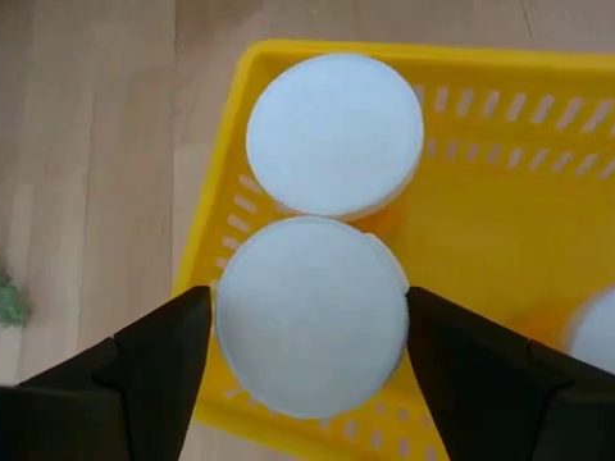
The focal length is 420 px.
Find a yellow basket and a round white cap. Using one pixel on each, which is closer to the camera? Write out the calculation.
Yellow basket: pixel (531, 218), depth: about 14.5 cm
Round white cap: pixel (311, 302), depth: about 9.0 cm
Compare the depths: 9.0 < 14.5
Closer to the camera: round white cap
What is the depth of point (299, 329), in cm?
8.9
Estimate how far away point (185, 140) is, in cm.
19.3
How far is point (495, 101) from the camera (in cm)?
11.9
